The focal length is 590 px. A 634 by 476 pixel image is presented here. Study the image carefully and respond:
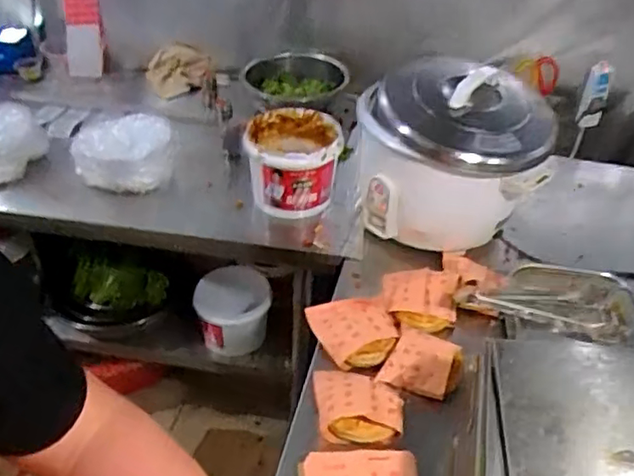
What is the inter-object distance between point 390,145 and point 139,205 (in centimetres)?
48.4

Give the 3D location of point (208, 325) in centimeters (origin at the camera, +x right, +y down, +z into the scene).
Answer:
(-24.4, 19.8, 133.7)

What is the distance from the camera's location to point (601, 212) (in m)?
1.176

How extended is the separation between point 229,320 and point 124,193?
399mm

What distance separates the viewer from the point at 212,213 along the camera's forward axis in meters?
1.133

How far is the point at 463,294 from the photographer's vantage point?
2.931 feet

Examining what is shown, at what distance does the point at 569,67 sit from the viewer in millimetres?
1370

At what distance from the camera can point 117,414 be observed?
0.403 m

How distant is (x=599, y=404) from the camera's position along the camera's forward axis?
599 mm

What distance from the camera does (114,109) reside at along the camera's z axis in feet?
3.983

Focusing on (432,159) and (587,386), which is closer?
(587,386)

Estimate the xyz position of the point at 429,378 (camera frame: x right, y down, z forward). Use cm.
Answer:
(16.0, 19.9, 84.1)

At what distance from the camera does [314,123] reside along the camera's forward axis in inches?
43.20

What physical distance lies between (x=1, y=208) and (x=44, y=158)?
0.441 ft

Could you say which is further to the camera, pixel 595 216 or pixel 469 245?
pixel 595 216

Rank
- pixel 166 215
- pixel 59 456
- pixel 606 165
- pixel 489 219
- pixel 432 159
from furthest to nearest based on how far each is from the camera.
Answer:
pixel 606 165
pixel 166 215
pixel 489 219
pixel 432 159
pixel 59 456

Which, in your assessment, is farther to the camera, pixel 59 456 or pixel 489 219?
pixel 489 219

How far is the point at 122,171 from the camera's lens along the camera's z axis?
1014 millimetres

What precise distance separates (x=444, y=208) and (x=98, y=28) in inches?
32.15

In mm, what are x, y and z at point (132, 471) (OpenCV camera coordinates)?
(-119, 151, 383)

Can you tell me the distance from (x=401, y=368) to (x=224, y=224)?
45.8 cm

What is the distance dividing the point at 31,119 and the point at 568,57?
114.3cm

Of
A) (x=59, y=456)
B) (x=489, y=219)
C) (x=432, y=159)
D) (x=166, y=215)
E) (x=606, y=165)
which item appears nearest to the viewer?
(x=59, y=456)
